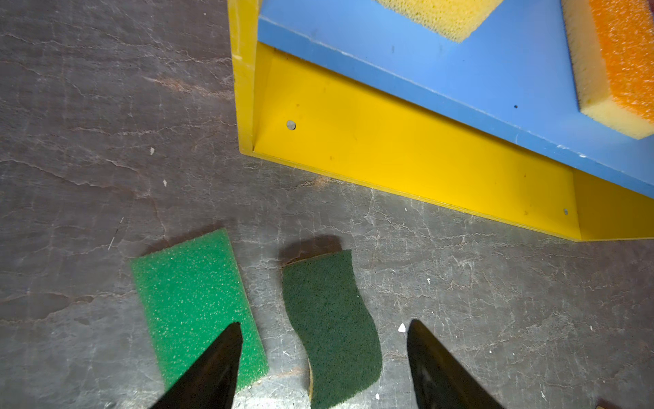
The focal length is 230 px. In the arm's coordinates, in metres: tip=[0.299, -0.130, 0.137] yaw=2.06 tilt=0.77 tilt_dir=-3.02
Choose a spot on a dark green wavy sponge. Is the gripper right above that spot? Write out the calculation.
Dark green wavy sponge: pixel (332, 325)
Spot straight below the gripper: (283, 296)
Error right in the picture ≈ 0.043 m
Error up in the picture ≈ -0.023 m
Picture right, in the arm's axes = (cos(yaw), sin(yaw)) = (cos(2.06), sin(2.06)) = (-0.470, 0.883)
Picture up, in the arm's axes = (-sin(yaw), cos(yaw)) = (-0.883, -0.470)
Move = error right * picture right + error up * picture up = 0.043 * (-0.470, 0.883) + (-0.023) * (-0.883, -0.470) = (0.000, 0.049) m
New position = tip + move = (0.299, -0.130) + (0.000, 0.049) = (0.299, -0.081) m
Distance to move = sqrt(0.000^2 + 0.049^2) = 0.049 m
Lined up (within 0.02 m)? 0.049 >= 0.02, so no
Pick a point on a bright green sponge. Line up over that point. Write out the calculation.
Bright green sponge: pixel (199, 304)
Spot straight below the gripper: (283, 296)
Error right in the picture ≈ -0.064 m
Error up in the picture ≈ -0.002 m
Picture right, in the arm's axes = (cos(yaw), sin(yaw)) = (cos(2.06), sin(2.06)) = (-0.470, 0.883)
Picture up, in the arm's axes = (-sin(yaw), cos(yaw)) = (-0.883, -0.470)
Move = error right * picture right + error up * picture up = -0.064 * (-0.470, 0.883) + (-0.002) * (-0.883, -0.470) = (0.032, -0.056) m
New position = tip + move = (0.299, -0.130) + (0.032, -0.056) = (0.331, -0.186) m
Distance to move = sqrt(0.032^2 + (-0.056)^2) = 0.064 m
Lined up before moving (within 0.02 m)? 0.064 >= 0.02, so no
